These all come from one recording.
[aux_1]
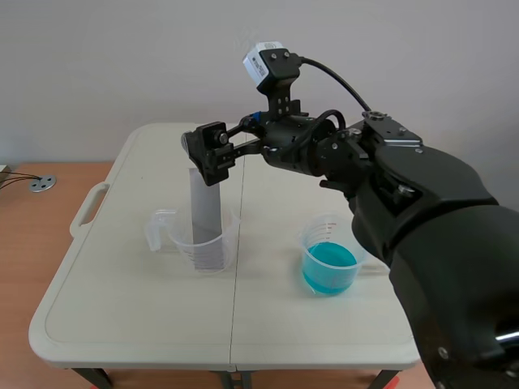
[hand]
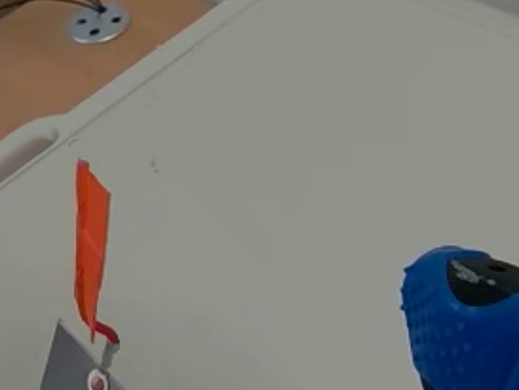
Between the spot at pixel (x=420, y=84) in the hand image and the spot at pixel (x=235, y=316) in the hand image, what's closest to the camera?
The spot at pixel (x=235, y=316) in the hand image.
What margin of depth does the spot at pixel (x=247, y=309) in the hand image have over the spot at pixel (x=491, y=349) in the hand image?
23.1 centimetres.
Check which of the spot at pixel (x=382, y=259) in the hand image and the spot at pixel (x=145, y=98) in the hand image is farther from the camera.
The spot at pixel (x=145, y=98) in the hand image.
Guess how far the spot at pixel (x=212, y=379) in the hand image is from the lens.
30.4 centimetres.
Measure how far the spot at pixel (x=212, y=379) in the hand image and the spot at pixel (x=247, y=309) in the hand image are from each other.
3.7 centimetres.
